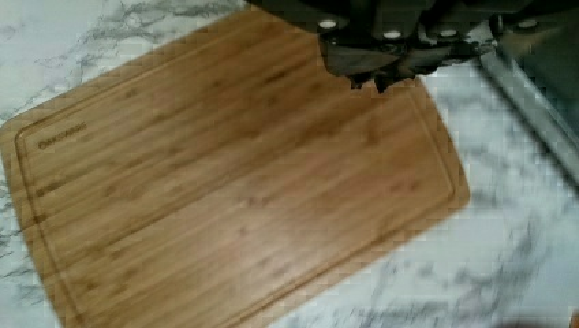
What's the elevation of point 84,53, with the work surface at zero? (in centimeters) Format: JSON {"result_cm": 0.0}
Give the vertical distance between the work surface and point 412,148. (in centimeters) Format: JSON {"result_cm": 1.8}
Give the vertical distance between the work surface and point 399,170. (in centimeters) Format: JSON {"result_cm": 1.8}
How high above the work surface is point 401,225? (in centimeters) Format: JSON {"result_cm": 1.6}
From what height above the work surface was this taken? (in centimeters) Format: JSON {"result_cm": 43.5}
